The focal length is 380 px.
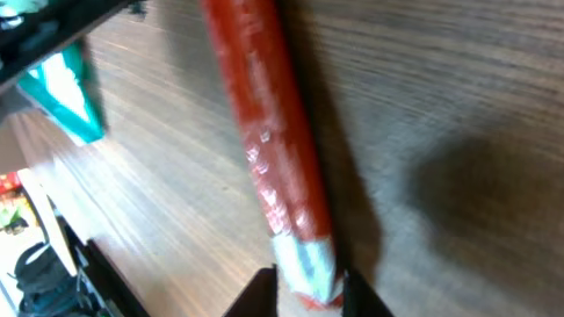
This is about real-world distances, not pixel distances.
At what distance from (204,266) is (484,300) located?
0.170 metres

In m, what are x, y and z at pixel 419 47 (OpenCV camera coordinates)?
(0.029, -0.024, 0.078)

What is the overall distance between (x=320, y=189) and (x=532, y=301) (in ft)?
0.189

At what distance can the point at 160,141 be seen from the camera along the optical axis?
20.6cm

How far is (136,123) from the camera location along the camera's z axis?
226 millimetres

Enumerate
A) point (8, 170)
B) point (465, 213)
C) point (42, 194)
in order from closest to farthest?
point (465, 213), point (8, 170), point (42, 194)

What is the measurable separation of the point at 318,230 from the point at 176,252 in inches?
6.79

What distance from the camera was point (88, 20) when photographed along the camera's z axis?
104mm

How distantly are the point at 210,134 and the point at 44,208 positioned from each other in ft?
7.421

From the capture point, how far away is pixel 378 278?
115mm

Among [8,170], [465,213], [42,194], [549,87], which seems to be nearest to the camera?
[549,87]

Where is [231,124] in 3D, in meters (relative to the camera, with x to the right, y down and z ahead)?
(-0.019, -0.013, 0.146)

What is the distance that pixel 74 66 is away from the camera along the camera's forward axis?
24.7 centimetres

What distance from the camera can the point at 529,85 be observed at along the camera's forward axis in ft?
0.211

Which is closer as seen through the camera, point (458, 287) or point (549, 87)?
point (549, 87)

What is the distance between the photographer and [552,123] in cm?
6.4

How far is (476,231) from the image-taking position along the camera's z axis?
3.28 inches

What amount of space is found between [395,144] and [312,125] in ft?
0.093

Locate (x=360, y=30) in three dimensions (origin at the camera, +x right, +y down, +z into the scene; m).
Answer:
(0.019, -0.030, 0.087)

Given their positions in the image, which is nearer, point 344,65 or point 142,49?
point 344,65

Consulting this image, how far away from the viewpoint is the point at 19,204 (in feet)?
7.361

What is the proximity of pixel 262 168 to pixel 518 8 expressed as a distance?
7.4cm

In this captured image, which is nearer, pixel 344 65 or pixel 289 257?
pixel 344 65
